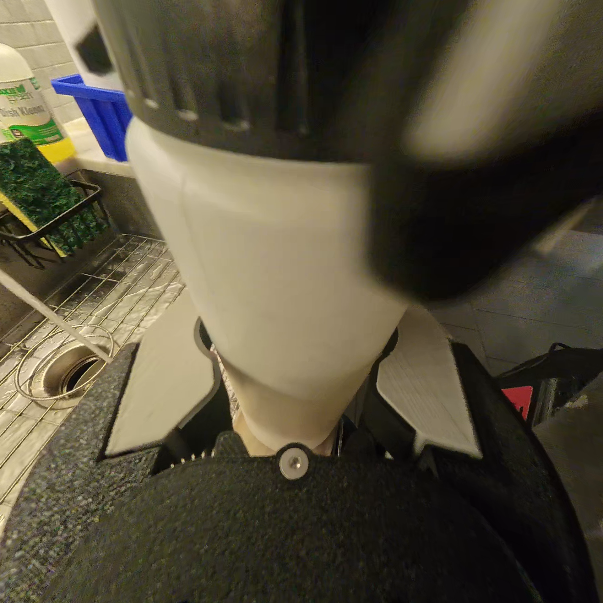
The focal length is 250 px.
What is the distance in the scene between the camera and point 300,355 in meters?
0.068

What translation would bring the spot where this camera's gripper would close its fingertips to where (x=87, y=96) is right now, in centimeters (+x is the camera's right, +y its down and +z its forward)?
(-29.6, -26.9, 19.7)

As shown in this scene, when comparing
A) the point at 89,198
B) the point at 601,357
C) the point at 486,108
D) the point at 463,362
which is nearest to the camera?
the point at 486,108

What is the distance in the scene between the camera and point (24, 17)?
16.89 inches

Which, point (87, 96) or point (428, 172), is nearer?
point (428, 172)

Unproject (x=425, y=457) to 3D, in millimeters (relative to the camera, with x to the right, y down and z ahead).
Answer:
(30, 37, 60)

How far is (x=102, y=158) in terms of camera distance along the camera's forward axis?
1.423 ft

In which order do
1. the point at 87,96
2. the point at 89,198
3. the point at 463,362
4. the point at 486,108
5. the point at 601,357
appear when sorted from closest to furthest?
the point at 486,108 < the point at 463,362 < the point at 601,357 < the point at 87,96 < the point at 89,198

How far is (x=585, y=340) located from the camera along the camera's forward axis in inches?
51.49

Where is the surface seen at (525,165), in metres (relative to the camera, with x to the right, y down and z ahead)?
(0.028, -0.017, 0.032)

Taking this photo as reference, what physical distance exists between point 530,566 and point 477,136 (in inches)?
2.65

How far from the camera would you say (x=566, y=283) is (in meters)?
1.597

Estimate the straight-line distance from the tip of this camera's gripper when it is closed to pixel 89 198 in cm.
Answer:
45.6

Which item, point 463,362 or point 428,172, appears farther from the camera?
point 463,362

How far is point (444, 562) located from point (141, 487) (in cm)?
5.5

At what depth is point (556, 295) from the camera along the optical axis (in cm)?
151.5

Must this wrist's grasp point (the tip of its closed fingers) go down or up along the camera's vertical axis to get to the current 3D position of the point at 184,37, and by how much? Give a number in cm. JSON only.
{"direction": "up", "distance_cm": 1.8}

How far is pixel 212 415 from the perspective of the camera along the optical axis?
68 millimetres

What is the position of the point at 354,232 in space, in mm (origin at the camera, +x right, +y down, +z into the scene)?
(9, -11, 41)

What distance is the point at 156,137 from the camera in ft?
0.140

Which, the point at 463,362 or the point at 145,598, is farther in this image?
the point at 463,362

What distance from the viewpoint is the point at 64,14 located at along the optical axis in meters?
0.309

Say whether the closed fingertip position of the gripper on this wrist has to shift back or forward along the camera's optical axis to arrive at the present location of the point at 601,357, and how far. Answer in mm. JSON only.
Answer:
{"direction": "forward", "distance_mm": 129}

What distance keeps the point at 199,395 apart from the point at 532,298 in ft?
6.501

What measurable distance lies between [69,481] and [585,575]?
9.6 cm

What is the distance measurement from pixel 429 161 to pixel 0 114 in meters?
0.597

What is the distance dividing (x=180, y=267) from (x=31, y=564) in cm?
5.9
